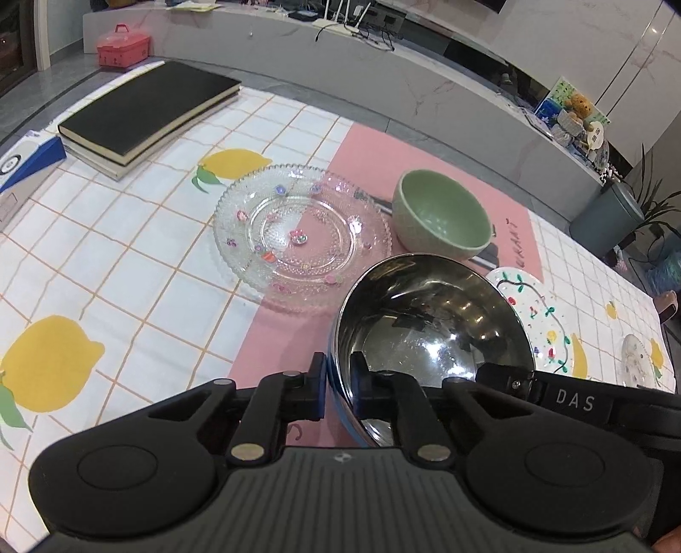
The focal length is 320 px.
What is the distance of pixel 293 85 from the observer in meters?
1.238

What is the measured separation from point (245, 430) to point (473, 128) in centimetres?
149.0

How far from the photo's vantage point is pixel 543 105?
1174 mm

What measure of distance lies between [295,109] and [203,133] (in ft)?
0.446

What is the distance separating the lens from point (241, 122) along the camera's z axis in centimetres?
33.1

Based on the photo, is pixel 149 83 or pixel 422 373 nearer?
pixel 422 373

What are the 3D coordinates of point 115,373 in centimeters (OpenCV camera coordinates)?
(-14.9, 5.9, 16.5)

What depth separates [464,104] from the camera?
44.53 inches

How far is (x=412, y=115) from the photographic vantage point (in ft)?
4.099

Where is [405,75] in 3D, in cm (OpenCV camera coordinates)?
(26.9, -87.9, 110.5)

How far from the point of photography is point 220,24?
3.327ft

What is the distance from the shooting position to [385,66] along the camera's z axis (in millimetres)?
1091

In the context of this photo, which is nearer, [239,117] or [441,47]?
[239,117]

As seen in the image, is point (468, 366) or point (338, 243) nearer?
point (468, 366)

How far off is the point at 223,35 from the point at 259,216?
144.6cm

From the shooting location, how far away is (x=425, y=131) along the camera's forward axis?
1.291 m

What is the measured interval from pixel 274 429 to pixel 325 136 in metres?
0.360

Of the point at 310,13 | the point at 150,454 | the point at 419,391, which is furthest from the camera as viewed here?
the point at 310,13

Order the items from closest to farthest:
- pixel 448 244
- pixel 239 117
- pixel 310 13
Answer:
pixel 448 244 < pixel 239 117 < pixel 310 13

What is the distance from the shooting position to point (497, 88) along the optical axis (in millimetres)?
1249

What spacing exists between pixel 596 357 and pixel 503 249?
0.659ft

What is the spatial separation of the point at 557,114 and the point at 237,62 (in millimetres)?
1594

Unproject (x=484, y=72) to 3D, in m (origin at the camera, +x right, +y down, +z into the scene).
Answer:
(0.712, -1.057, 1.202)
